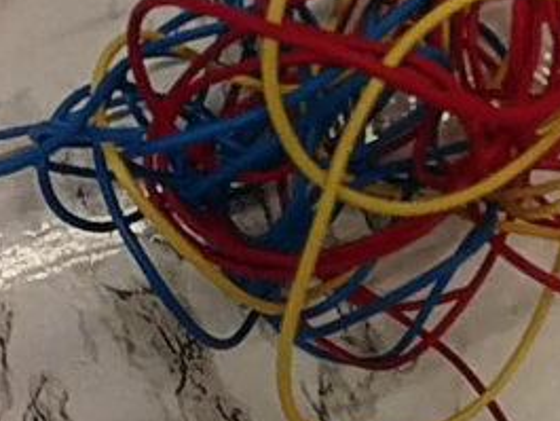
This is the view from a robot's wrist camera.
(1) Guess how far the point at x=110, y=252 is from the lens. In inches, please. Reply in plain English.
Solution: The point at x=110, y=252 sits 6.0 in from the camera.
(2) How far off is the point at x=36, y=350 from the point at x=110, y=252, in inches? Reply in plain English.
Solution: A straight line from the point at x=110, y=252 to the point at x=36, y=350 would be 1.1 in long.
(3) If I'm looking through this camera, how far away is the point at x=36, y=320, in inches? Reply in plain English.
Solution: Relative to the camera, the point at x=36, y=320 sits at a depth of 6.0 in.
